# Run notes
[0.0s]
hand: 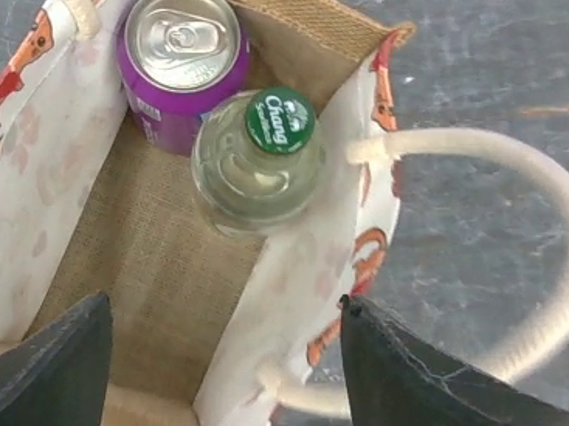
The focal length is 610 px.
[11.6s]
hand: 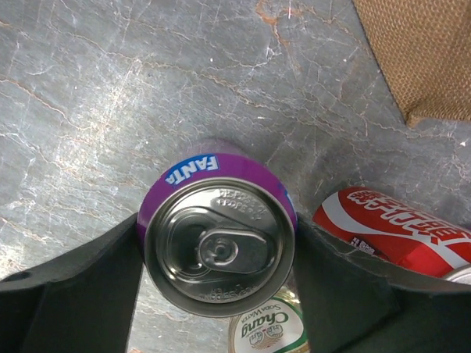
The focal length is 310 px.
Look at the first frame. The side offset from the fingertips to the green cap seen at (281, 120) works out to 2.0 cm right.
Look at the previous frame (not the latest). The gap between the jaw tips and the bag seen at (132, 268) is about 24.0 cm.
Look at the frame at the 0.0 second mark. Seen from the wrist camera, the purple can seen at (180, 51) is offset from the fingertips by 2.2 cm left.
